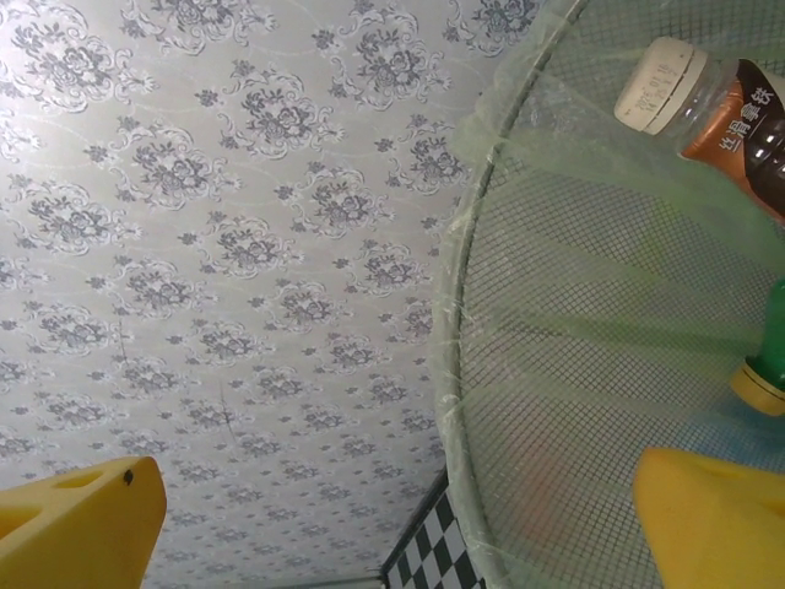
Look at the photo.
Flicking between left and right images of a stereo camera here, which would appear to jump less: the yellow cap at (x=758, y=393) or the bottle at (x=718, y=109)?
The yellow cap

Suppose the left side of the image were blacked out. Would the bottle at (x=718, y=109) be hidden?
No

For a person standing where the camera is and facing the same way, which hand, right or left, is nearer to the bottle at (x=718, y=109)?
Right

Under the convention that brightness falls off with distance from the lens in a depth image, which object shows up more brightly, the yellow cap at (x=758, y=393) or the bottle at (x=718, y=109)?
The bottle

